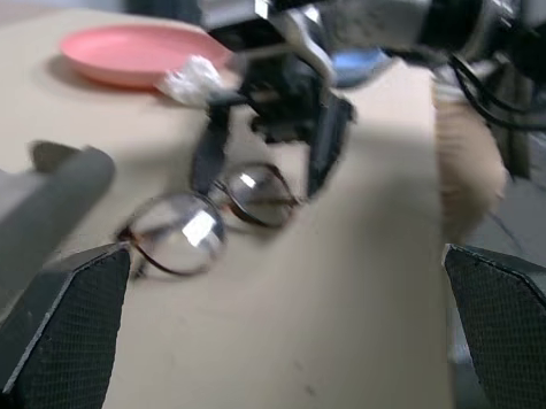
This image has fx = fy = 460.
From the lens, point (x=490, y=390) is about 9 cm away.
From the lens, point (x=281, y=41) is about 27 cm away.
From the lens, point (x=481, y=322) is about 9 cm away.
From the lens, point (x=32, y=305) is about 7 cm away.
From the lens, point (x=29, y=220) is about 22 cm away.
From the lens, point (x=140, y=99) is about 45 cm away.
